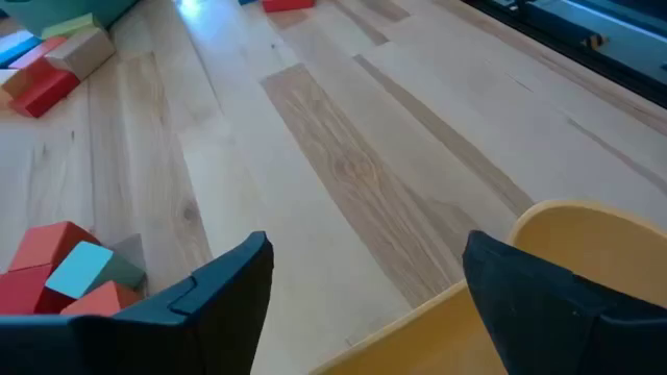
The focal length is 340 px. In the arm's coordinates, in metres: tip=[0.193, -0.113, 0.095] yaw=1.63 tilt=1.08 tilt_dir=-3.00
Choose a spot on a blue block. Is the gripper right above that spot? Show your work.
Blue block: pixel (94, 266)
Where the gripper would land: (382, 339)
Error right in the picture ≈ -0.160 m
Error up in the picture ≈ 0.037 m
Picture right, in the arm's axes = (cos(yaw), sin(yaw)) = (cos(1.63), sin(1.63)) = (-0.059, 0.998)
Picture up, in the arm's axes = (-sin(yaw), cos(yaw)) = (-0.998, -0.059)
Move = error right × picture right + error up × picture up = -0.160 × (-0.059, 0.998) + 0.037 × (-0.998, -0.059) = (-0.027, -0.162) m
New position = tip + move = (0.193, -0.113) + (-0.027, -0.162) = (0.166, -0.275) m
Distance to move = √((-0.027)² + (-0.162)²) = 0.164 m
Lined up (within 0.02 m)? 0.164 ≥ 0.02, so no
